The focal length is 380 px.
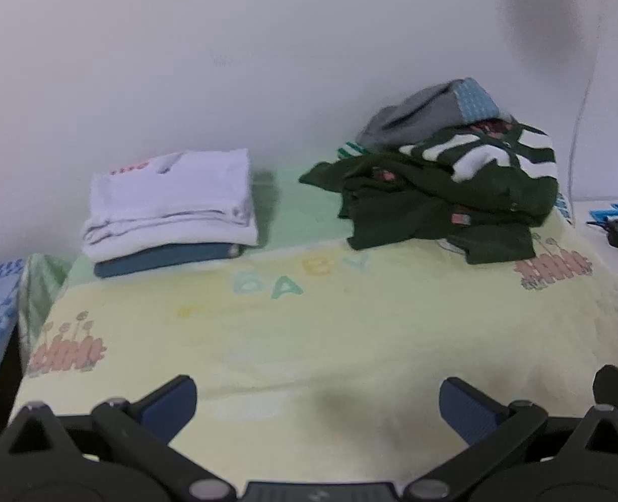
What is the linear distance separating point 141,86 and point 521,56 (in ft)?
2.270

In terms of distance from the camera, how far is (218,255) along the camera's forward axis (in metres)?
0.480

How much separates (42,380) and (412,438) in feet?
1.359

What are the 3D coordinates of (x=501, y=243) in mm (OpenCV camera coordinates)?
(246, -14, 438)

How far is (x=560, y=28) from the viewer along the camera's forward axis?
1.743 feet

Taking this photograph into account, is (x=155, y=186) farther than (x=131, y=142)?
No

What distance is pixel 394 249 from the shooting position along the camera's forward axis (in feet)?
1.546

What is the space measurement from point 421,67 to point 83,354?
67.5 centimetres

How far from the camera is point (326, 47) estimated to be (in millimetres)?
555

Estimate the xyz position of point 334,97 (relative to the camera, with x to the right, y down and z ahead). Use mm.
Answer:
(41, -265, 610)

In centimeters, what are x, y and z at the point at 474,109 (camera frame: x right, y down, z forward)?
(24.0, -21.6, 49.1)

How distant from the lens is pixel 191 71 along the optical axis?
1.798 feet

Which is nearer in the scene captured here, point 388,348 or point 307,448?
point 307,448

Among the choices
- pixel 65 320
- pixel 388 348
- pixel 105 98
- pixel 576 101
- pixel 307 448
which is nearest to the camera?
pixel 307 448

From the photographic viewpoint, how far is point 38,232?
65.8 cm

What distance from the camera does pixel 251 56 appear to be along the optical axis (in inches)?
21.61

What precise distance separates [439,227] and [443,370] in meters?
0.217

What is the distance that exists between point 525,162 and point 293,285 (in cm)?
36.1

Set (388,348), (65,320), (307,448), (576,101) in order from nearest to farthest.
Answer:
(307,448)
(388,348)
(65,320)
(576,101)

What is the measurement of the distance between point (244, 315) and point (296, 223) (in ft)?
0.602

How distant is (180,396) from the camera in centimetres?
12.4

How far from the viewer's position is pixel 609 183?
2.505 feet

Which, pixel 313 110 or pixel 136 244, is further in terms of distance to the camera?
pixel 313 110
